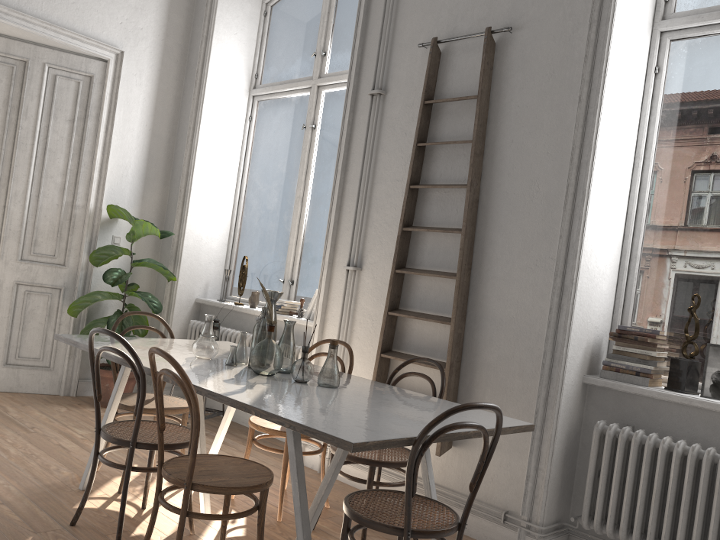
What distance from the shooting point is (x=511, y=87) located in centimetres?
377

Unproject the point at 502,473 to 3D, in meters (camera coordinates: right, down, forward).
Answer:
(0.75, 1.07, 3.53)

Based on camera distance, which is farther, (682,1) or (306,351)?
(682,1)

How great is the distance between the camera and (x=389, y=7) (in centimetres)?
449

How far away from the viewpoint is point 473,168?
149 inches

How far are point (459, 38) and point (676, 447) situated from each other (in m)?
2.50

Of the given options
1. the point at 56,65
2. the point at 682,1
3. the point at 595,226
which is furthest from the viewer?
the point at 56,65

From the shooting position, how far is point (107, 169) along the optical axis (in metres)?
5.68

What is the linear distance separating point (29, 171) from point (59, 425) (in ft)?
6.91

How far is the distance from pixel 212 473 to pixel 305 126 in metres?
3.67

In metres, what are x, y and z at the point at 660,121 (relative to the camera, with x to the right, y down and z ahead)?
(1.63, -0.81, 3.70)

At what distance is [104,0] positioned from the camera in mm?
5603

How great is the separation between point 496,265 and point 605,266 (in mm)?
567

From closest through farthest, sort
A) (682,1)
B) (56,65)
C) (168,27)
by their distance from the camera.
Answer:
(682,1)
(56,65)
(168,27)

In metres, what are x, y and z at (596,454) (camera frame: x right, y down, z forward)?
(1.16, 0.90, 3.31)

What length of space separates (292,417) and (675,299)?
229cm

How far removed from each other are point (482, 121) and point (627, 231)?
3.29ft

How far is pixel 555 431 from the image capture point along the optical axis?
3.36 meters

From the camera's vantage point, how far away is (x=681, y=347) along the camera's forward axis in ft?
11.4

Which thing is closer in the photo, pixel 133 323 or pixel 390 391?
pixel 390 391

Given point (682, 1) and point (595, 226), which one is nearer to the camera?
point (595, 226)

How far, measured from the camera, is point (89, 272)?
566 cm

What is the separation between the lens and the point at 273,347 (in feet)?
10.1
